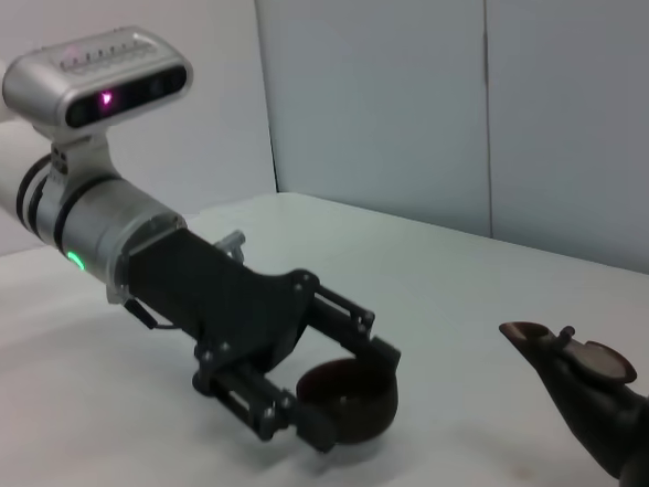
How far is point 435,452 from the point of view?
352 millimetres

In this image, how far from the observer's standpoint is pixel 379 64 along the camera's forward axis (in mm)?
776

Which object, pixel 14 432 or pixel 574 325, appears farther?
pixel 574 325

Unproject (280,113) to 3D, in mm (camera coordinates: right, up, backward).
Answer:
(-62, 186, -958)

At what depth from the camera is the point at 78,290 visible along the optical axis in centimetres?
65.5

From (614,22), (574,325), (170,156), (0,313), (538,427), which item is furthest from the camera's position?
(170,156)

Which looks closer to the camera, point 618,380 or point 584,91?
point 618,380

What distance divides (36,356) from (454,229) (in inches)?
17.65

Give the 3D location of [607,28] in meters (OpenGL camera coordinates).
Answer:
(0.230, 0.175, -0.547)

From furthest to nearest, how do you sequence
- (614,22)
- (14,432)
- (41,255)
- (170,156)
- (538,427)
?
1. (170,156)
2. (41,255)
3. (614,22)
4. (14,432)
5. (538,427)

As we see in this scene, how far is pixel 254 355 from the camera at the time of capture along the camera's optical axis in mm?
332

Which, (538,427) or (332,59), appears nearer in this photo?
(538,427)

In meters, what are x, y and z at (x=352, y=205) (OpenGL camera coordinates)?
(0.038, 0.050, -0.890)

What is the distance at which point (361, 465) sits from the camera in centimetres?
34.7

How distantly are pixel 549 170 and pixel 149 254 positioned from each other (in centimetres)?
41.5

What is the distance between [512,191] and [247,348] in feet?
1.408

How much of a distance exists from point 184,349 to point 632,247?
1.275ft

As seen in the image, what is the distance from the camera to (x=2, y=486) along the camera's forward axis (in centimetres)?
35.9

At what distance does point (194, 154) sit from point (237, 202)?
9.8cm

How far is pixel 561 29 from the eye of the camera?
58.2cm

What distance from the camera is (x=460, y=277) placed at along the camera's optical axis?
597mm

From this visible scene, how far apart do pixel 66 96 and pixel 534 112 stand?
1.467 feet

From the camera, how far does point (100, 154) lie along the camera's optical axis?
378 mm
